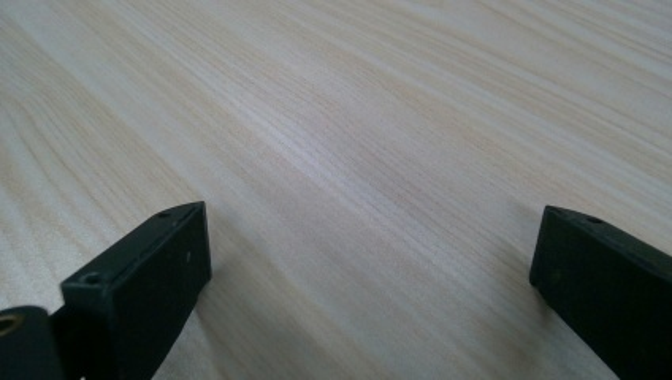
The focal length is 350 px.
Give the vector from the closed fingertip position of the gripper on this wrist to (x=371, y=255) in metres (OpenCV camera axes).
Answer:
(0.002, 0.013, -0.012)

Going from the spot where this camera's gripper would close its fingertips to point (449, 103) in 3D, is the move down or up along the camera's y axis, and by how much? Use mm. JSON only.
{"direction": "up", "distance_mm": 38}

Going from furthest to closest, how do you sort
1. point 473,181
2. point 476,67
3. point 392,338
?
point 476,67
point 473,181
point 392,338

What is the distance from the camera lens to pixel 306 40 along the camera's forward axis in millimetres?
143

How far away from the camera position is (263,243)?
10.2 cm

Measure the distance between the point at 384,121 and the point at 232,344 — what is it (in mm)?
85

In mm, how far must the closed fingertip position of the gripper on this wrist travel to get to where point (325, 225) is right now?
15

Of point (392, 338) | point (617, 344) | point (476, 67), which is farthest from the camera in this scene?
point (476, 67)

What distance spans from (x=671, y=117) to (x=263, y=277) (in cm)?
15.1

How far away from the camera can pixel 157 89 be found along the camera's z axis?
13.1cm

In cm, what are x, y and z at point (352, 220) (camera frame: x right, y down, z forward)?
(0.5, 1.0, 10.6)

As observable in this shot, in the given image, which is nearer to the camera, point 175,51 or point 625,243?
point 625,243

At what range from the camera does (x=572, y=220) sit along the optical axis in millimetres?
72

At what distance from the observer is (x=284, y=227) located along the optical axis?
0.343ft

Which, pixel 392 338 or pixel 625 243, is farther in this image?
pixel 392 338

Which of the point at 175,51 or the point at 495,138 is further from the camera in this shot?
the point at 175,51

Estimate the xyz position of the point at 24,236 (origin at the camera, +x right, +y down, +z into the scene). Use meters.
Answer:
(-0.095, 0.014, 0.104)

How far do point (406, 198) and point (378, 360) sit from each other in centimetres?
4.7

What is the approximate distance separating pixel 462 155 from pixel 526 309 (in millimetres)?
51

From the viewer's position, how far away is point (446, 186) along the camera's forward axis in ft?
0.36

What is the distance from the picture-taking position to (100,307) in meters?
0.05

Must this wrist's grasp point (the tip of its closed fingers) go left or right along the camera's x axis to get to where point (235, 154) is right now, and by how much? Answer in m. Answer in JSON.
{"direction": "left", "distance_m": 0.043}

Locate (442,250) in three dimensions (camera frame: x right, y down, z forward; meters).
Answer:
(0.032, 0.018, 0.101)

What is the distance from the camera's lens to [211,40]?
0.469 feet

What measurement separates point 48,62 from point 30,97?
0.060 ft

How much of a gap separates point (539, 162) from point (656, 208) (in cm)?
3.6

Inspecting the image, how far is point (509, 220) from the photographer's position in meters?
0.10
